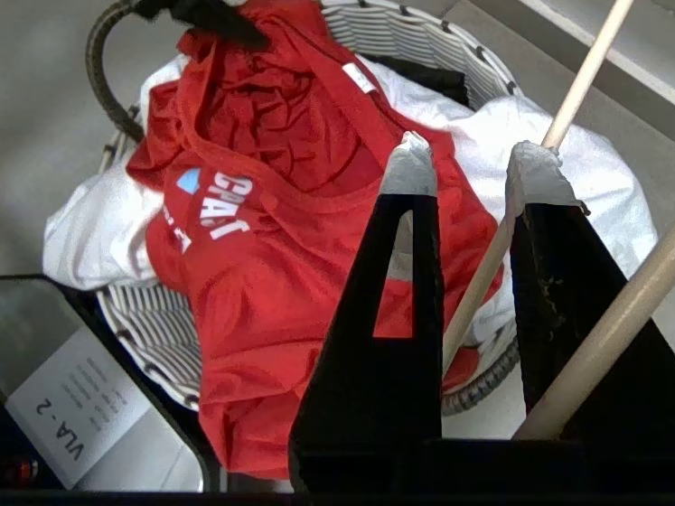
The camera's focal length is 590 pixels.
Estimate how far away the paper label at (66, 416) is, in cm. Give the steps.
True size ≈ 9.8 cm
Edge pixels: (35, 447), (119, 366)
Size in pixels = √((119 − 35)² + (447 − 366)²) = 117 px
Distance = focal length × true size / size in pixels = 590 × 9.8 / 117 = 49.4 cm
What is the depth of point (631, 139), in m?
0.798
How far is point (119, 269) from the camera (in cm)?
45.1
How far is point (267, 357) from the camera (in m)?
0.391
